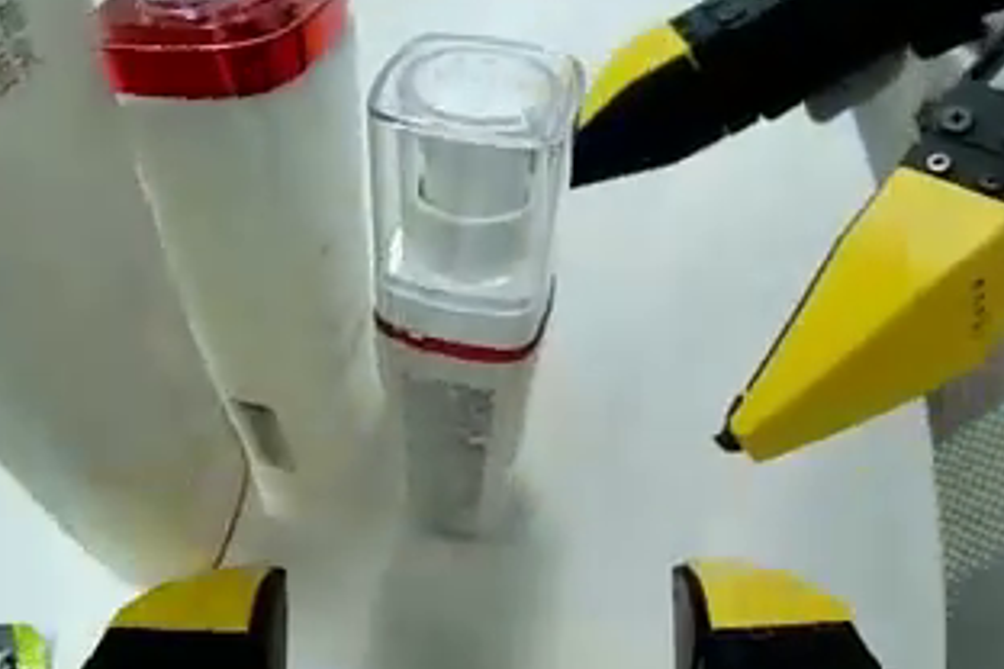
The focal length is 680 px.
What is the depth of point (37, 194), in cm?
6.9
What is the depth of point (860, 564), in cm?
16.1
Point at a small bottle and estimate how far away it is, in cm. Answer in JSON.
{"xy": [474, 114], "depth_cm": 8.9}
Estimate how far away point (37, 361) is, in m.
0.07
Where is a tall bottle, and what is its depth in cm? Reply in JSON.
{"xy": [223, 27], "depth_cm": 8.7}
